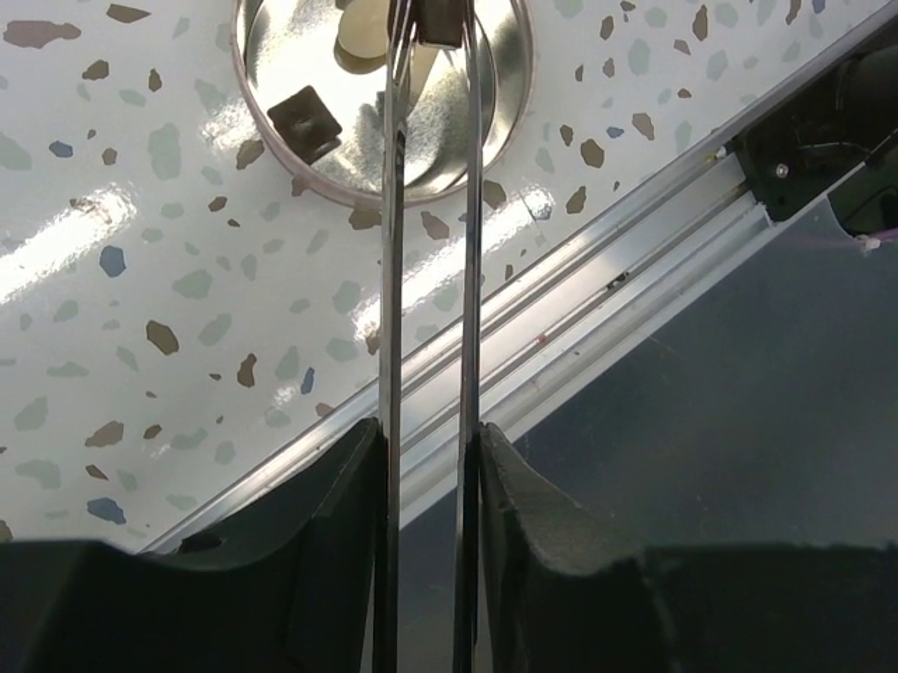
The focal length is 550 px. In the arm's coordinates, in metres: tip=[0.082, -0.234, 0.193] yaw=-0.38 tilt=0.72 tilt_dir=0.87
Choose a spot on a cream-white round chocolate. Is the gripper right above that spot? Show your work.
Cream-white round chocolate: pixel (362, 21)
Spot straight below the gripper: (358, 332)
Error right in the image ~ 0.002 m
Error up in the image ~ 0.160 m
Image right, in the arm's axes = (cos(yaw), sin(yaw)) = (cos(-0.38), sin(-0.38)) = (0.929, -0.371)
Image up, in the arm's axes = (-sin(yaw), cos(yaw)) = (0.371, 0.929)
Move = error right * image right + error up * image up = 0.002 * (0.929, -0.371) + 0.160 * (0.371, 0.929) = (0.061, 0.148) m
New position = tip + move = (0.082, -0.234) + (0.061, 0.148) = (0.143, -0.086) m
Length of the move = sqrt(0.061**2 + 0.148**2) = 0.160 m
Lined up (within 0.02 m)? 0.160 >= 0.02, so no
